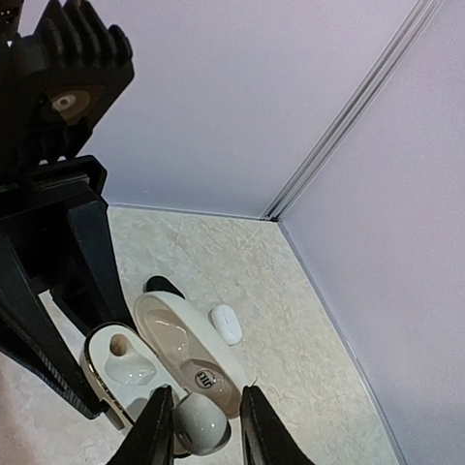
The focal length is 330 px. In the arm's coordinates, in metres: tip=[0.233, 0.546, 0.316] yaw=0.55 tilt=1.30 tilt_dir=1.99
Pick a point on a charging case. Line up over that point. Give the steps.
Charging case: pixel (176, 351)
Going straight down, the gripper lands at: (206, 401)
Gap right in the image ≈ -0.008 m
Gap up in the image ≈ 0.019 m
Image right, in the arm's axes = (cos(yaw), sin(yaw)) = (cos(0.55), sin(0.55)) = (0.853, 0.523)
Image up, in the arm's axes = (-sin(yaw), cos(yaw)) = (-0.523, 0.853)
Move = gap right × image right + gap up × image up = -0.008 × (0.853, 0.523) + 0.019 × (-0.523, 0.853) = (-0.017, 0.012) m
Target = tip + move = (0.233, 0.546) + (-0.017, 0.012) = (0.216, 0.558) m
Length of the move = √((-0.017)² + 0.012²) = 0.021 m
Lined up already (within 0.02 m)? 0.021 ≥ 0.02, so no
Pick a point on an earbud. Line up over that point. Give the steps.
Earbud: pixel (202, 428)
Going straight down, the gripper lands at: (206, 401)
Gap right in the image ≈ -0.004 m
Gap up in the image ≈ -0.010 m
Image right, in the arm's axes = (cos(yaw), sin(yaw)) = (cos(0.55), sin(0.55)) = (0.853, 0.523)
Image up, in the arm's axes = (-sin(yaw), cos(yaw)) = (-0.523, 0.853)
Move = gap right × image right + gap up × image up = -0.004 × (0.853, 0.523) + (-0.010) × (-0.523, 0.853) = (0.002, -0.011) m
Target = tip + move = (0.233, 0.546) + (0.002, -0.011) = (0.235, 0.535) m
Length of the move = √(0.002² + (-0.011)²) = 0.011 m
Lined up already (within 0.02 m)? 0.011 < 0.02, so yes
